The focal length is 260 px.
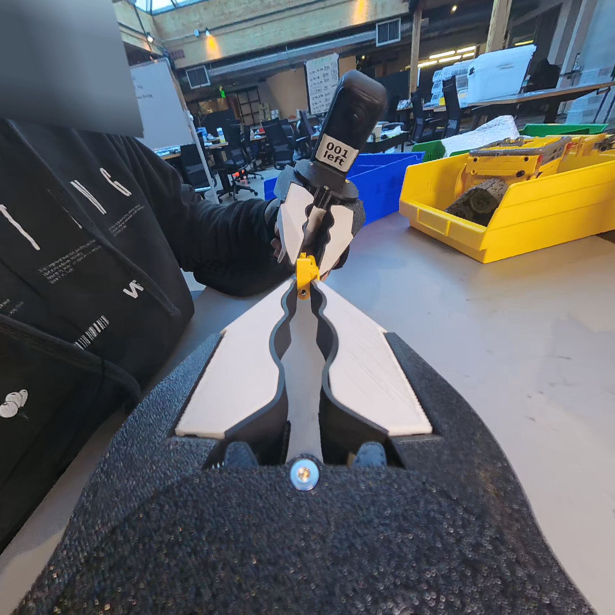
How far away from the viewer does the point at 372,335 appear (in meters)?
0.09

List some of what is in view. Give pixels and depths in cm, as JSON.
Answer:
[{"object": "yellow bin", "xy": [499, 213], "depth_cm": 29.7}, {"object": "blue bin", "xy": [382, 179], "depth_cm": 49.9}, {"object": "yellow connector", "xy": [305, 274], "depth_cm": 14.2}]

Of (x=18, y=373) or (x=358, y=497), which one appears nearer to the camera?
(x=358, y=497)

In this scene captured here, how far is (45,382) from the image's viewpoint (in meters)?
0.18

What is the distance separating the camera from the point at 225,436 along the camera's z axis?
0.06m

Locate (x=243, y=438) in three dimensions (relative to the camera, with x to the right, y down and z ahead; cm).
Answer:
(-1.6, 3.3, 6.4)

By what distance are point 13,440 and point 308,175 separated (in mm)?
299

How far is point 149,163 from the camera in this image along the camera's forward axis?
356mm

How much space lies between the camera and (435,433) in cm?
6.3

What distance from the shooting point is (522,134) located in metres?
0.64

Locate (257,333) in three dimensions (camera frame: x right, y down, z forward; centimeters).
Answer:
(-1.8, 1.0, 9.5)

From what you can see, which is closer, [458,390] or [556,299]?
[458,390]

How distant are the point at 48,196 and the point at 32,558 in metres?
0.25

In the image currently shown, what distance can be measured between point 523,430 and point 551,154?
37.7cm

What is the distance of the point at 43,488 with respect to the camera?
0.609ft

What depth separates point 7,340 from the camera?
0.535 ft

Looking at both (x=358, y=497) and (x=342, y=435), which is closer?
(x=358, y=497)
